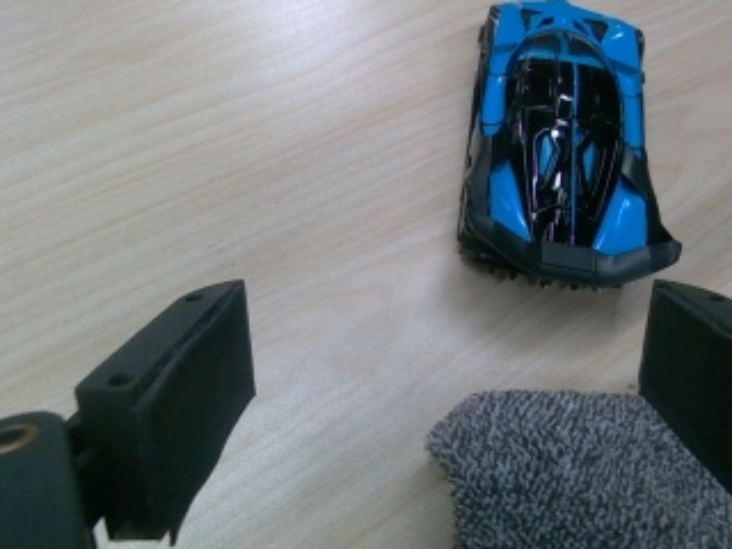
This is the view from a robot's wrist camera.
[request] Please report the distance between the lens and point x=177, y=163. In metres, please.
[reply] 0.202 metres.
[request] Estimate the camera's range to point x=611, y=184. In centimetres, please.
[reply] 16.1 centimetres.
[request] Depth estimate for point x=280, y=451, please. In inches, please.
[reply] 6.2 inches.
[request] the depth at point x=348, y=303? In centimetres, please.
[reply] 17.7 centimetres.
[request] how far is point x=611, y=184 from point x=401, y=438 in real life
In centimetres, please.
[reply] 10.9 centimetres.
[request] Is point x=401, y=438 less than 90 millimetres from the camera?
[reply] No.
